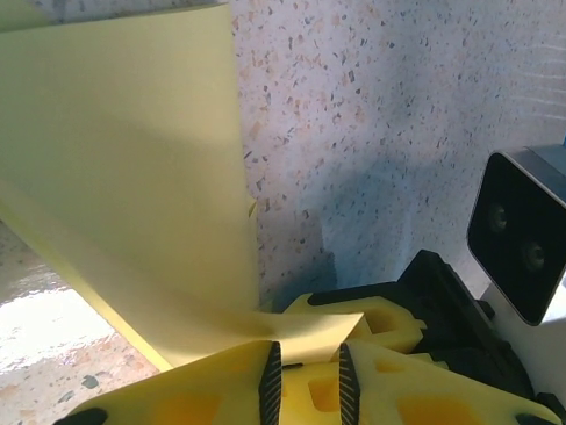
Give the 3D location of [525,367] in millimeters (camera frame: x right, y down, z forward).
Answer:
(84, 53, 153)

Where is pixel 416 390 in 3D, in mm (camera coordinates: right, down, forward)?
(21, 28, 70)

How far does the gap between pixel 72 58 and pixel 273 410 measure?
3.11 inches

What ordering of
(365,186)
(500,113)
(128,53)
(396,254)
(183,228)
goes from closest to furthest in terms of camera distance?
(128,53)
(183,228)
(365,186)
(396,254)
(500,113)

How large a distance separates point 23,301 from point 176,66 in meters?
0.060

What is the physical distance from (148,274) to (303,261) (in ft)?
0.233

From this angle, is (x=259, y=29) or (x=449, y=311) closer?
(x=259, y=29)

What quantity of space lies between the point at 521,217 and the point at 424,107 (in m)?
0.098

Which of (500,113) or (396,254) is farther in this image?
(500,113)

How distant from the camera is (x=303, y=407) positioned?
125 millimetres

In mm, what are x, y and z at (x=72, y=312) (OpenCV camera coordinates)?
(-48, 23, 106)

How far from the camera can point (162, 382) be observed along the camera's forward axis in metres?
0.074

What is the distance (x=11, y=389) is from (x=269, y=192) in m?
0.083

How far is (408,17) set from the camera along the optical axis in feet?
0.577

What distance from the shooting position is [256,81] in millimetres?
126

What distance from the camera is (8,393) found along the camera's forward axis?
0.329 feet

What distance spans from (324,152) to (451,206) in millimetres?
152

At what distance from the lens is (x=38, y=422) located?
0.108m

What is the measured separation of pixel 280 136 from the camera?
0.141m

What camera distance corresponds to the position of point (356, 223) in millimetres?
194

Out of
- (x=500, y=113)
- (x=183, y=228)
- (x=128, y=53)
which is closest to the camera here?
(x=128, y=53)

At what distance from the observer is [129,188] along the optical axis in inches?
4.07

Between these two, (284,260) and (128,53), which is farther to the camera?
(284,260)
